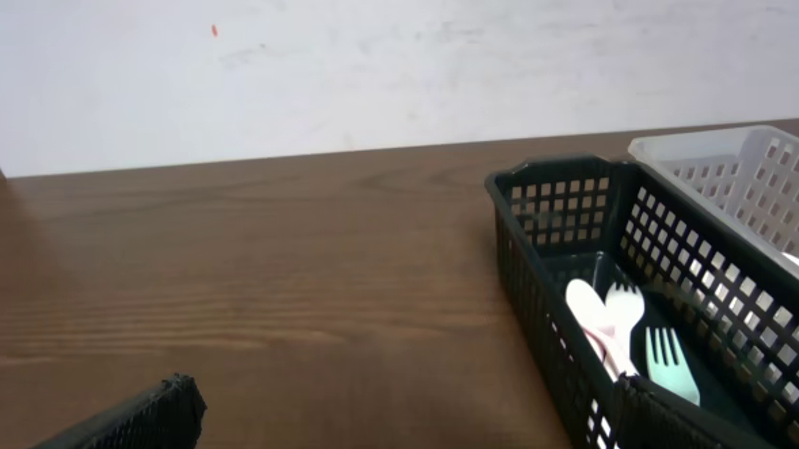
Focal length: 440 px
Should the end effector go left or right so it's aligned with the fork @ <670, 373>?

Right, as far as I can tell.

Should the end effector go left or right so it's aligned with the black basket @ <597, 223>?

Right, as far as I can tell.

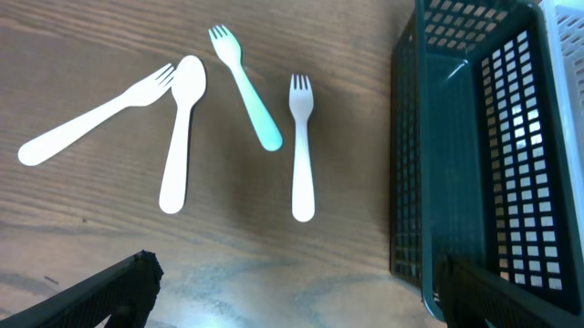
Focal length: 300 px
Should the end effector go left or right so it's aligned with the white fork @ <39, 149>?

Left, as far as I can tell.

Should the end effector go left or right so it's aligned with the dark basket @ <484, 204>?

Right, as far as I can tell.

